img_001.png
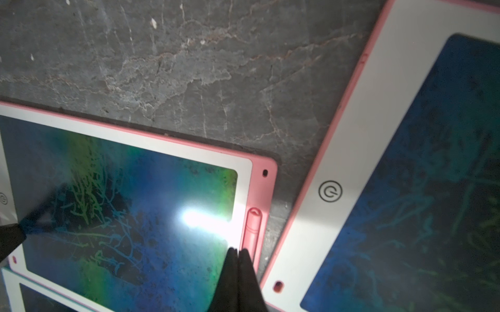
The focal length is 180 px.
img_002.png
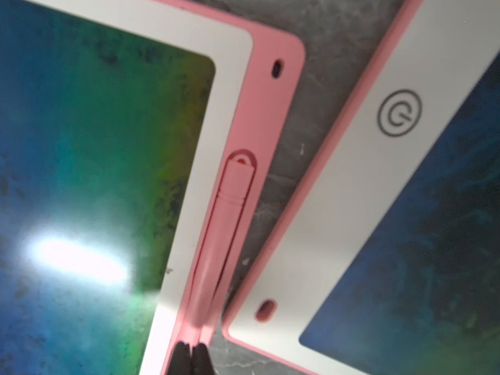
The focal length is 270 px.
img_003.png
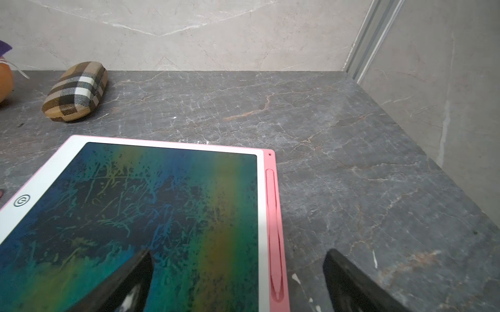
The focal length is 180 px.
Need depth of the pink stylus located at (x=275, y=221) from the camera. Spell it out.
Eighteen centimetres.
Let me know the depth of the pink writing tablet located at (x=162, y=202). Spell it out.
Eighteen centimetres.
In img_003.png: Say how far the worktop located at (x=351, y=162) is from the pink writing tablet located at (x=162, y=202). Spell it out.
Twenty-four centimetres.
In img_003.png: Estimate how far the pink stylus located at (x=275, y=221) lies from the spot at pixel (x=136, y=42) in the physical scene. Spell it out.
Forty-three centimetres.
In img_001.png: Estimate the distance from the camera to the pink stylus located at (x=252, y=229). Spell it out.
Twelve centimetres.
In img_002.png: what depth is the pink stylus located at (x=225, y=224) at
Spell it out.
Nine centimetres.
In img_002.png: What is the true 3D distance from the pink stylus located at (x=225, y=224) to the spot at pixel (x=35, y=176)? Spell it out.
Seven centimetres.
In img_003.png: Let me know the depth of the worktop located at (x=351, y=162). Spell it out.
Twenty-four centimetres.
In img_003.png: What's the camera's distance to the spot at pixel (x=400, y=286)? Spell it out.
Fifteen centimetres.
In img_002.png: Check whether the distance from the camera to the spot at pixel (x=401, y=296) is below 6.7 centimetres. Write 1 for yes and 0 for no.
0
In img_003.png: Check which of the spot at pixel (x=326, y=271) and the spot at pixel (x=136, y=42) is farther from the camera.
The spot at pixel (x=136, y=42).
